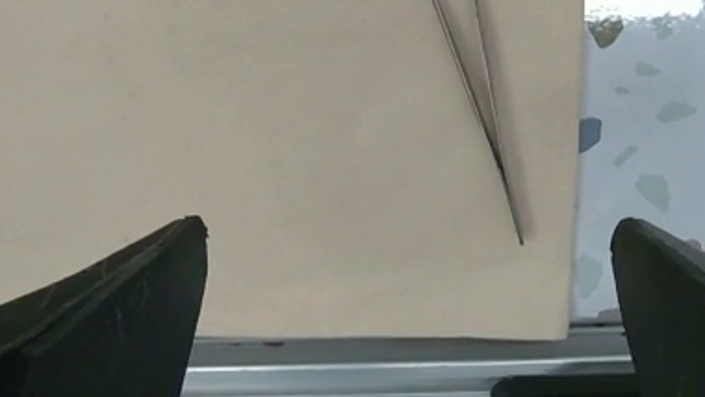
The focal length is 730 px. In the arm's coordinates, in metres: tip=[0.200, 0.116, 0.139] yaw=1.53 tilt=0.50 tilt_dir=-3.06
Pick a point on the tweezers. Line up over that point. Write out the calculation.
Tweezers: at (488, 121)
Where the gripper would land: (436, 69)
Offset right in the image ≈ 0.020 m
Offset up in the image ≈ -0.020 m
Image right, in the arm's axes = (cos(yaw), sin(yaw)) = (cos(1.53), sin(1.53)) = (0.041, 0.999)
Image up, in the arm's axes = (-sin(yaw), cos(yaw)) = (-0.999, 0.041)
Move = offset right · image right + offset up · image up = 0.020 · (0.041, 0.999) + (-0.020) · (-0.999, 0.041) = (0.021, 0.019) m
New position = tip + move = (0.200, 0.116) + (0.021, 0.019) = (0.221, 0.135) m
Length of the move = √(0.021² + 0.019²) = 0.028 m
Lined up before the move (within 0.02 m)? 0.028 ≥ 0.02, so no
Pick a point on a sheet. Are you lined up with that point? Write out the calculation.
Sheet: at (117, 0)
Where the gripper would land: (436, 69)
Offset right in the image ≈ -0.116 m
Offset up in the image ≈ 0.025 m
Image right, in the arm's axes = (cos(yaw), sin(yaw)) = (cos(1.53), sin(1.53)) = (0.041, 0.999)
Image up, in the arm's axes = (-sin(yaw), cos(yaw)) = (-0.999, 0.041)
Move = offset right · image right + offset up · image up = -0.116 · (0.041, 0.999) + 0.025 · (-0.999, 0.041) = (-0.030, -0.115) m
New position = tip + move = (0.200, 0.116) + (-0.030, -0.115) = (0.170, 0.001) m
Length of the move = √((-0.030)² + (-0.115)²) = 0.119 m
Lined up (within 0.02 m)? 0.119 ≥ 0.02, so no
